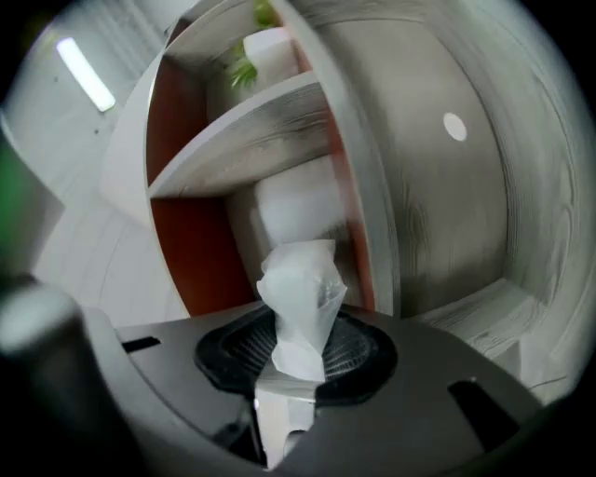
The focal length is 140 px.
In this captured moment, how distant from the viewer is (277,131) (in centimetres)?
10.3

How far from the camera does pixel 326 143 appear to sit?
14.6cm

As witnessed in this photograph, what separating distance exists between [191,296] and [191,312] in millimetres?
20

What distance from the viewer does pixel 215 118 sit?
0.214 m

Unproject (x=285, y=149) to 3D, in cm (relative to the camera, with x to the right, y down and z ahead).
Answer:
(-1.3, -9.3, 13.9)

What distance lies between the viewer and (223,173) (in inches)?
5.84

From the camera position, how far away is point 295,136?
117 mm

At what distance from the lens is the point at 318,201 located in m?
0.203

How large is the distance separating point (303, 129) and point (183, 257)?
20.1 centimetres

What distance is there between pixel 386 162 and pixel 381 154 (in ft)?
0.045

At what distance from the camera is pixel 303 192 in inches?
8.10

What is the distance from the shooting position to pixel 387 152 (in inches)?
6.45

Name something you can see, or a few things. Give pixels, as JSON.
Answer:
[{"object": "pack", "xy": [300, 296]}]

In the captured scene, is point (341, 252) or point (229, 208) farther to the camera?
point (229, 208)

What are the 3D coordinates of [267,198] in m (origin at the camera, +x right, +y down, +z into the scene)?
(-0.049, -0.059, 0.222)

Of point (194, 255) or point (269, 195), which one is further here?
point (269, 195)

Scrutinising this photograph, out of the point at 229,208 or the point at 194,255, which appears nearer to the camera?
the point at 194,255
